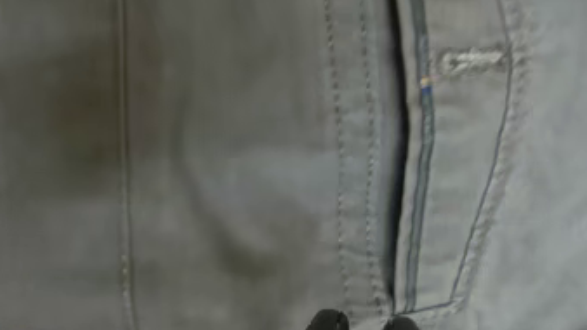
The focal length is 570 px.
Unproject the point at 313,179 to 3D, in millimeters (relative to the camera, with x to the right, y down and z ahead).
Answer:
(6, 4, 172)

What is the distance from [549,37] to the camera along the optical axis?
166 millimetres

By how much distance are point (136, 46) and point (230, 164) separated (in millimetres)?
42

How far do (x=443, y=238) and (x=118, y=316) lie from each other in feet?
0.34

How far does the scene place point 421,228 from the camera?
0.18 m

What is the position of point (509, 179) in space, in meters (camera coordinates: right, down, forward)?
(0.070, 0.005, 0.175)

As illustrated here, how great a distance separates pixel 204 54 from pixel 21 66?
0.05 metres

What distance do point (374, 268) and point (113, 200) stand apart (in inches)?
3.18

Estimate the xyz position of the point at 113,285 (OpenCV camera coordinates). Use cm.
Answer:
(-5.3, 3.6, 17.8)

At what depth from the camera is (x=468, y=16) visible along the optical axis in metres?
0.16

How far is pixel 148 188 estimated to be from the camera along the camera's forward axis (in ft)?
0.56

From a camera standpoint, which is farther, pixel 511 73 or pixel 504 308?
pixel 504 308

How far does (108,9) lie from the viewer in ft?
0.52

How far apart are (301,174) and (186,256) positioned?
0.04 metres

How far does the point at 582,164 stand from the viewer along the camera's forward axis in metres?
0.18

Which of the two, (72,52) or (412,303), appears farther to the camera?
(412,303)

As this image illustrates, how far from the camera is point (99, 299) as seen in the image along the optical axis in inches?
7.05

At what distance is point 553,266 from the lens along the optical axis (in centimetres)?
18.6

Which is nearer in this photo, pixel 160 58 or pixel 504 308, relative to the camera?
pixel 160 58

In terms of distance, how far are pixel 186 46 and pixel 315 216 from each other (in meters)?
0.06

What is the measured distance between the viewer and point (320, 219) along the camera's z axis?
0.17m
